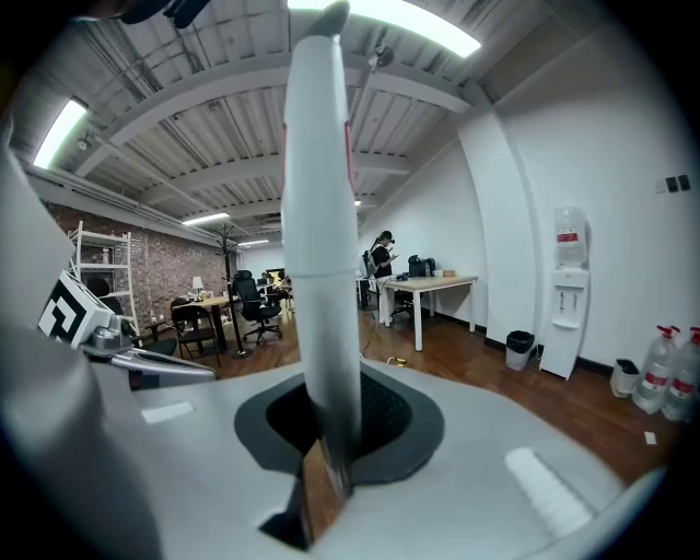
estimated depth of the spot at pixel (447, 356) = 1.48 metres
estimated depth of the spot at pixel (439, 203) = 2.29 metres
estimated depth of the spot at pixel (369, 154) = 2.48 metres
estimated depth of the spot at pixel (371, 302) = 4.51 metres
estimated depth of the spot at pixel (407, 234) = 3.35 metres
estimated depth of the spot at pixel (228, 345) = 2.20 metres
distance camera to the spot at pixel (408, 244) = 3.34 metres
